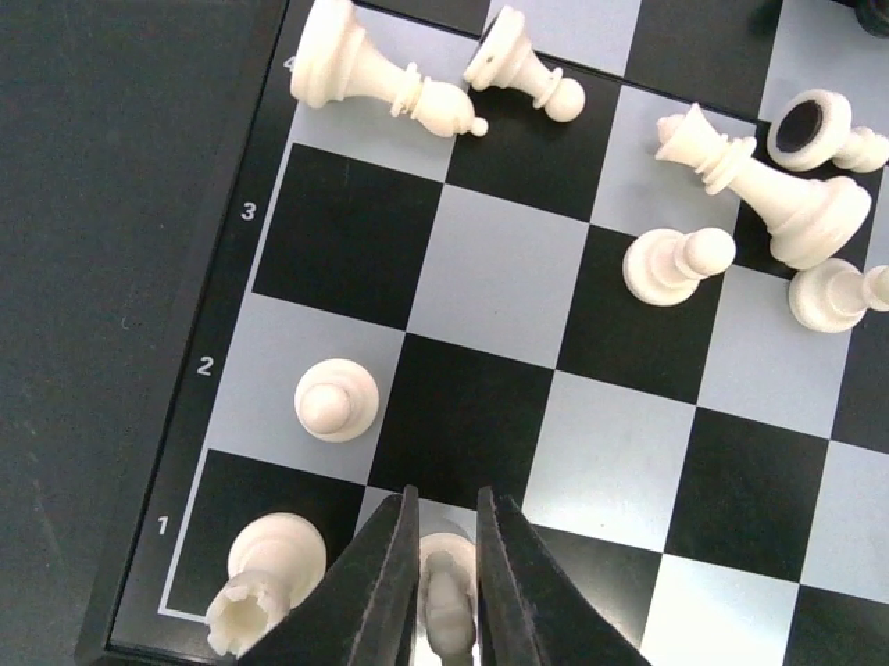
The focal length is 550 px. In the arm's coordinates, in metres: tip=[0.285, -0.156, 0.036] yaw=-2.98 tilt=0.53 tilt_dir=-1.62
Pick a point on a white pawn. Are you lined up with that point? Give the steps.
White pawn: pixel (336, 400)
Where the gripper would land: (442, 507)
Error right in the image ≈ -0.019 m
Error up in the image ≈ 0.021 m
Image right, in the arm's axes = (cos(yaw), sin(yaw)) = (cos(-2.98), sin(-2.98)) = (-0.987, -0.161)
Image up, in the arm's axes = (-sin(yaw), cos(yaw)) = (0.161, -0.987)
Move = error right × image right + error up × image up = -0.019 × (-0.987, -0.161) + 0.021 × (0.161, -0.987) = (0.022, -0.018) m
Target = tip + move = (0.285, -0.156) + (0.022, -0.018) = (0.307, -0.174) m
Length of the move = √(0.022² + (-0.018)²) = 0.028 m
Lined up (within 0.02 m)? 0.028 ≥ 0.02, so no
